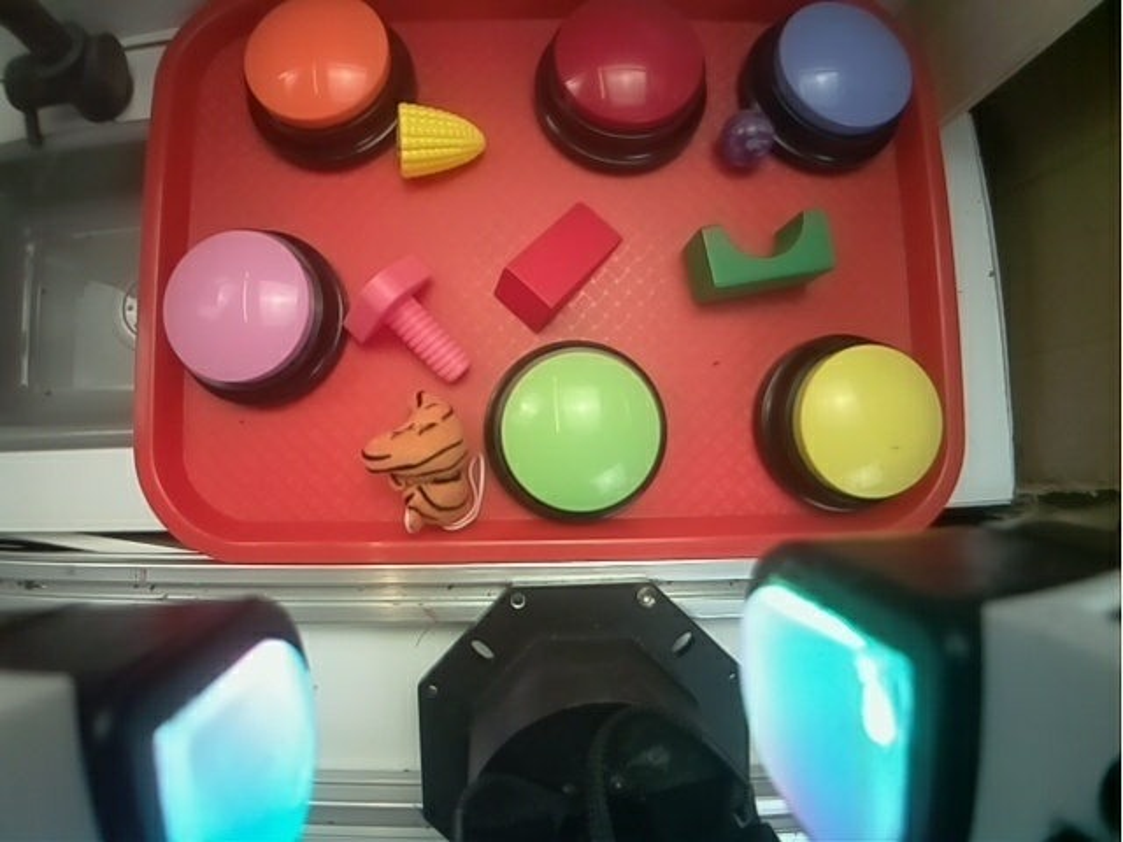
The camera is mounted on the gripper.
Operator: What's the minimum gripper opening that fits around the green button seen at (576, 430)? Roughly is fine. Write numbers in words.
Robot: eighty-three millimetres
Operator: The green block seen at (758, 262) to the blue button seen at (843, 67), how far? Roughly is fine. Write numbers in words.
Robot: one hundred seven millimetres
Operator: How long would a straight line from the green button seen at (576, 430) to the tray seen at (562, 525) be? Roughly is fine. Write numbers in words.
Robot: fifty-three millimetres
